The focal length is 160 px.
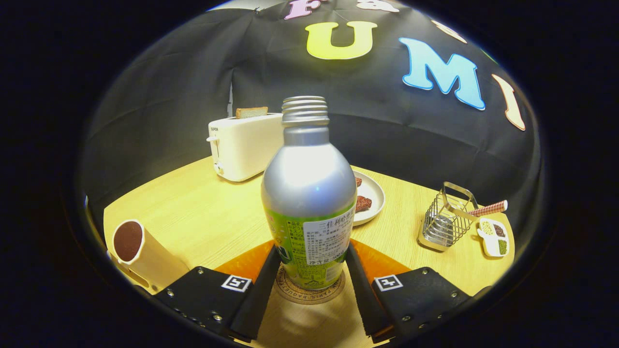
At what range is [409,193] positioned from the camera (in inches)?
12.57

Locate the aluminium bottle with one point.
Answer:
[309, 193]

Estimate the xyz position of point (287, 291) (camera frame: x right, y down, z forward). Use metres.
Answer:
(-0.026, 0.133, 0.125)

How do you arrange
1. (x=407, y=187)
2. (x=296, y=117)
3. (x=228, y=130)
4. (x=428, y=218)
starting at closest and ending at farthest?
(x=296, y=117), (x=428, y=218), (x=228, y=130), (x=407, y=187)

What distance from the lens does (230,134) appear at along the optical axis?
0.994ft

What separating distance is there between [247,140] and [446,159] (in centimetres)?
57.2

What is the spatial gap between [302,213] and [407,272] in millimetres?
79

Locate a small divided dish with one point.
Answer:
(493, 237)

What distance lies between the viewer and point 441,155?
36.5cm

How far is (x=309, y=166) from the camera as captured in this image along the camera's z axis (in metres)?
0.08

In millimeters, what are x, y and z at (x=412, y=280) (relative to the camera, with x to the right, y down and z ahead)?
(57, 66, 59)

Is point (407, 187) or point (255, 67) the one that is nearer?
point (407, 187)

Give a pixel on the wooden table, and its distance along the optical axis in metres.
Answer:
(203, 213), 0.266 metres

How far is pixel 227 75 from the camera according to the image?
63.5cm

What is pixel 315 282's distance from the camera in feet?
0.38

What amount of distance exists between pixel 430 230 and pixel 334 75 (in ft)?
1.97

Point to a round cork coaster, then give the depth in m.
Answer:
(290,292), 0.123 m

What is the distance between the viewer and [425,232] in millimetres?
183

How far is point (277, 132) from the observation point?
1.414 feet

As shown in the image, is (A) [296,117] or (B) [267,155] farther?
(B) [267,155]

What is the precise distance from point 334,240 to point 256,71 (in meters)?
0.95

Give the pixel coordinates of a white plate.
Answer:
[372, 193]

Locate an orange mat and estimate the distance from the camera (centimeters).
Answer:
(246, 263), 9.4 centimeters
